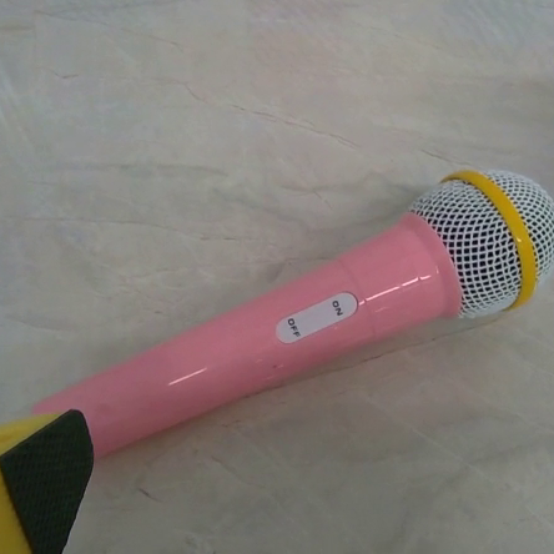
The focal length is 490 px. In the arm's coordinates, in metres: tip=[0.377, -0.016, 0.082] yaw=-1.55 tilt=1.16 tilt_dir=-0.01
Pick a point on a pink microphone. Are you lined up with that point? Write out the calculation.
Pink microphone: at (478, 241)
Going straight down, the gripper lands at: (315, 520)
Error right in the picture ≈ 0.047 m
Error up in the picture ≈ 0.067 m
Picture right, in the arm's axes = (cos(yaw), sin(yaw)) = (cos(-1.55), sin(-1.55)) = (0.021, -1.000)
Picture up, in the arm's axes = (-sin(yaw), cos(yaw)) = (1.000, 0.021)
Move = error right × picture right + error up × picture up = 0.047 × (0.021, -1.000) + 0.067 × (1.000, 0.021) = (0.068, -0.046) m
Goal = tip + move = (0.377, -0.016) + (0.068, -0.046) = (0.445, -0.062) m
Length of the move = √(0.068² + (-0.046)²) = 0.082 m
Lined up (within 0.02 m)? 0.082 ≥ 0.02, so no
